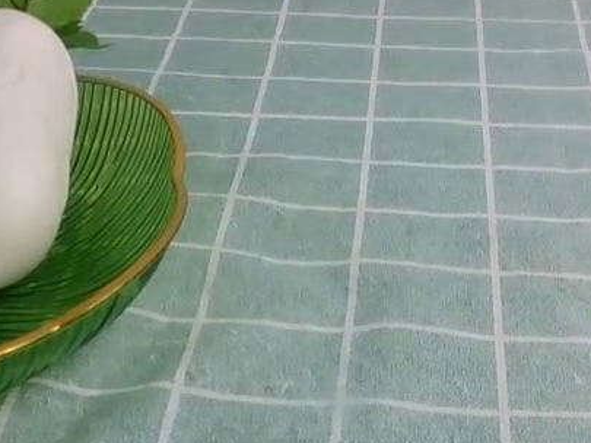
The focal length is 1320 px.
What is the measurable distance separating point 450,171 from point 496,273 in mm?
75

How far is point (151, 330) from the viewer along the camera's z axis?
0.42 meters

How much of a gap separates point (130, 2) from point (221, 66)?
9.7cm

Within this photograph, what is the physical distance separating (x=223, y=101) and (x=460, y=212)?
0.14 meters

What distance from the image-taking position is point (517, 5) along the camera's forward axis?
26.58 inches

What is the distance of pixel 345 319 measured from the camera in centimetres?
42.4

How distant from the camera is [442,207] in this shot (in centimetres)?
49.1

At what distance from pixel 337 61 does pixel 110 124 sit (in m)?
0.16

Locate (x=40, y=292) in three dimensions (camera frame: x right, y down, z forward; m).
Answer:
(-0.083, 0.023, 0.432)

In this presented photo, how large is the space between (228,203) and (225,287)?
0.06m

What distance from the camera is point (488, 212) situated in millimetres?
486

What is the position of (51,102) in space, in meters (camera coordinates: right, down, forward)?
(-0.082, -0.040, 0.452)

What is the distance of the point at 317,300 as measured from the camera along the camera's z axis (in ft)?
1.42

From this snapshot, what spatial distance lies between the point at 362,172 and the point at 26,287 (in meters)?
0.15

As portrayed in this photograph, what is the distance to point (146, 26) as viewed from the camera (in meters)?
0.65

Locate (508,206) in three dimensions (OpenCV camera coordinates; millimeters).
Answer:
(79, -6, 491)

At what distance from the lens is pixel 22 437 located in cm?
36.9

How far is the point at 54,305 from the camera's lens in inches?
16.58
